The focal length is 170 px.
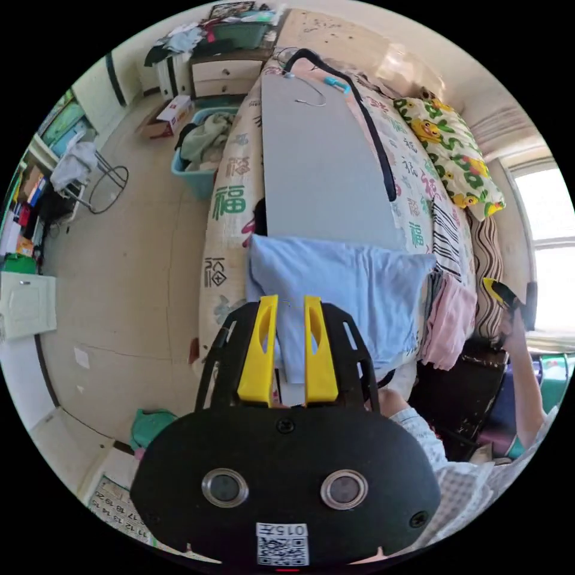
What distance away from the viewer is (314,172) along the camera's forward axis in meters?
0.439

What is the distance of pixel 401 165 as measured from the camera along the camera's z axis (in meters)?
0.577

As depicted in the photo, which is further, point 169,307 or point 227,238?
point 169,307

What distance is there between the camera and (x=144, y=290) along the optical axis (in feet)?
2.434

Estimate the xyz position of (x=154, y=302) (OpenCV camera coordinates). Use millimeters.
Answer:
(-755, 54, 760)

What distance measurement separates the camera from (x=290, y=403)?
1.340ft

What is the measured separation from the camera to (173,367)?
2.575 ft

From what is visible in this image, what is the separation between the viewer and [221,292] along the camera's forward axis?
0.385 metres

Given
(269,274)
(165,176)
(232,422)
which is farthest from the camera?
(165,176)

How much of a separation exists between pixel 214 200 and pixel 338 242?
1.215ft

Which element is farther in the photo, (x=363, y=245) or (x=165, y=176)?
(x=165, y=176)

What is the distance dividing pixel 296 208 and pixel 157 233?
855 mm

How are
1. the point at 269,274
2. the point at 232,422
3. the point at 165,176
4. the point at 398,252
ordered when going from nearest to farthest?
the point at 232,422
the point at 269,274
the point at 398,252
the point at 165,176

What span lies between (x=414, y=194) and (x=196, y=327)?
1.293 m

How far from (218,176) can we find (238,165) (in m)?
0.070

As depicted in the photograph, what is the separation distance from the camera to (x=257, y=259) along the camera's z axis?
38.3 cm

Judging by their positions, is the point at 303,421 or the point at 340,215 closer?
the point at 303,421

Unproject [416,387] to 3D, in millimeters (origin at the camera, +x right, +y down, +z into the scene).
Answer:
(1051, 781, 1012)

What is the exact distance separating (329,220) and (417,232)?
46.4 cm

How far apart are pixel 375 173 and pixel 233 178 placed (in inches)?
20.94

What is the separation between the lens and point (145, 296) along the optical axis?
2.443 feet

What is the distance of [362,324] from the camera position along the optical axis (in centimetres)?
46.0

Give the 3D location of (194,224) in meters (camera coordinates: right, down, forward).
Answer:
(-0.529, -0.383, 0.804)
